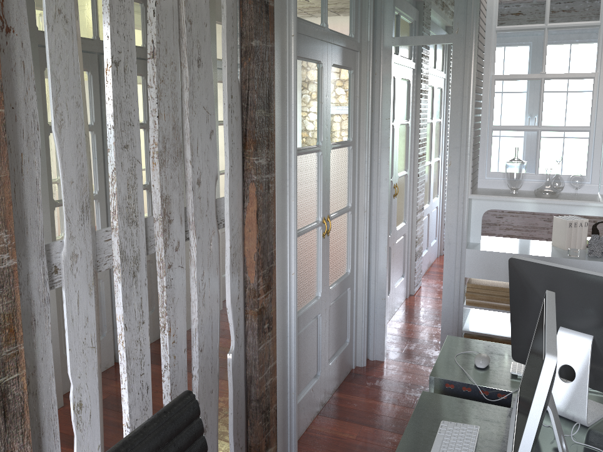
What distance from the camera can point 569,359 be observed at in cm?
182

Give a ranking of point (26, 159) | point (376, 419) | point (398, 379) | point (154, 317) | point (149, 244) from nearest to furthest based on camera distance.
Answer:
point (26, 159) → point (149, 244) → point (376, 419) → point (398, 379) → point (154, 317)

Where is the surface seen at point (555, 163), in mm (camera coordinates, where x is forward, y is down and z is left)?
(3546, -404, -1636)

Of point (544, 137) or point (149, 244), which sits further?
point (544, 137)

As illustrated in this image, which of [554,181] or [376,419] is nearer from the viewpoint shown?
[376,419]

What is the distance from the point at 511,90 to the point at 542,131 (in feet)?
1.08

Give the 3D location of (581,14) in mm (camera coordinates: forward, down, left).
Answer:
(3321, -1299, -1716)

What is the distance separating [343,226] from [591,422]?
1.88 m

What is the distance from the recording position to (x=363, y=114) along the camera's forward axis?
11.4ft

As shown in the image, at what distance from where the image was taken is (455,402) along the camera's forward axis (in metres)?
1.93

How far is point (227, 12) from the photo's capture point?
200 cm

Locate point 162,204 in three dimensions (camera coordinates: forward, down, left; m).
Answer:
(1.76, -0.07, 0.44)

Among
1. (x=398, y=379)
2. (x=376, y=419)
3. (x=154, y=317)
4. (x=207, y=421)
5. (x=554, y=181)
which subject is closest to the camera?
(x=207, y=421)

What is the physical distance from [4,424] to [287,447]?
1727 millimetres

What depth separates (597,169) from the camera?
343 centimetres

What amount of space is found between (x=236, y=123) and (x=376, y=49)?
5.65 feet

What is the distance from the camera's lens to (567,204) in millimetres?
3411

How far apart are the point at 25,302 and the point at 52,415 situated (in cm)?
32

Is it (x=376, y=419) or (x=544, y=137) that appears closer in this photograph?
(x=376, y=419)

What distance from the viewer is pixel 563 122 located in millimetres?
3479

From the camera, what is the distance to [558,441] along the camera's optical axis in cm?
138

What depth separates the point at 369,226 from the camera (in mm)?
3748

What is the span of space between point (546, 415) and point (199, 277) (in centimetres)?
126
